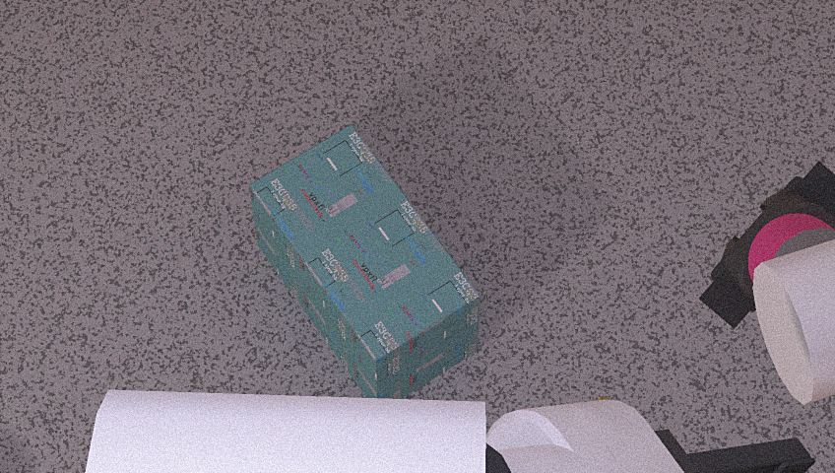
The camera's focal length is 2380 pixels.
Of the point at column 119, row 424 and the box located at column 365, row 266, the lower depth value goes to the point at column 119, row 424.
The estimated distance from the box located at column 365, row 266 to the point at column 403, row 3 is 0.23 m.
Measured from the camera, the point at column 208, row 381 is 1.35 m away.
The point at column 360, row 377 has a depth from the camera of 1.33 m.
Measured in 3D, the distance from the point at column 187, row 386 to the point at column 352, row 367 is 0.10 m.
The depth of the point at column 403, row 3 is 1.46 m.
